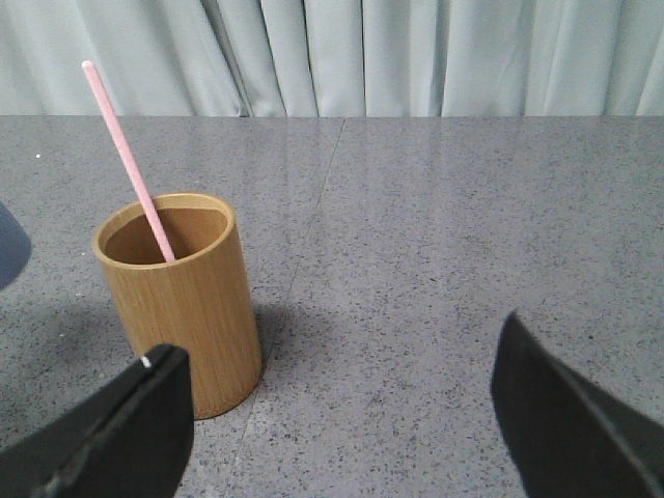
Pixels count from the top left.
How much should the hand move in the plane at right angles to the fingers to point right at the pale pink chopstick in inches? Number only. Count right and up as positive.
(-5.7, 2.2)

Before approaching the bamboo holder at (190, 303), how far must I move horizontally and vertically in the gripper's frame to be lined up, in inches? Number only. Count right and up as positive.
(-3.2, -2.6)

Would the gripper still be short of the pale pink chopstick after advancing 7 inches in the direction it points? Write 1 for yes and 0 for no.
1

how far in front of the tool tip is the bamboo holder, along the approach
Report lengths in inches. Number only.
6.3

